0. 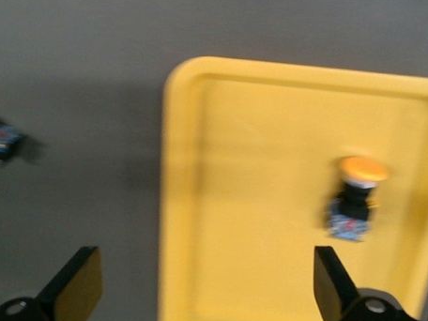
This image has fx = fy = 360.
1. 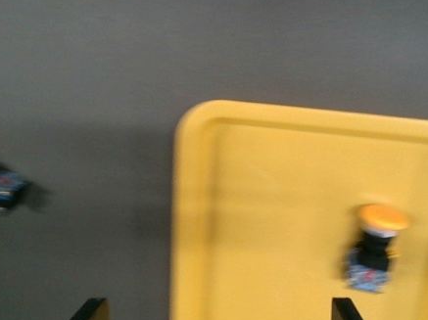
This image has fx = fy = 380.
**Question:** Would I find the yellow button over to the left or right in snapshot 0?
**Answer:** Right

